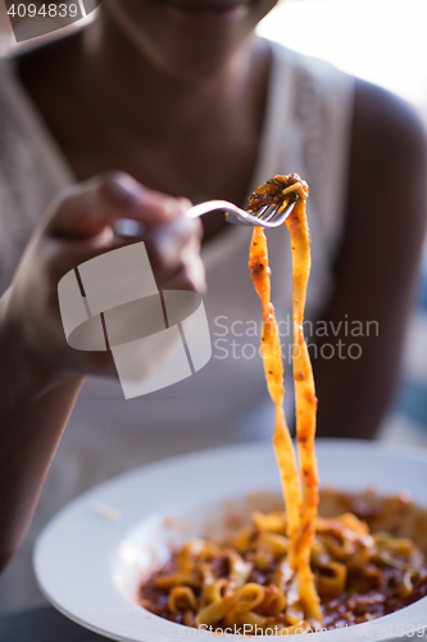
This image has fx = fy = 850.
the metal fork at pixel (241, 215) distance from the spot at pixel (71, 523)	486 millimeters
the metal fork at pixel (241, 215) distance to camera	674 millimeters
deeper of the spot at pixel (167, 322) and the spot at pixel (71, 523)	the spot at pixel (71, 523)
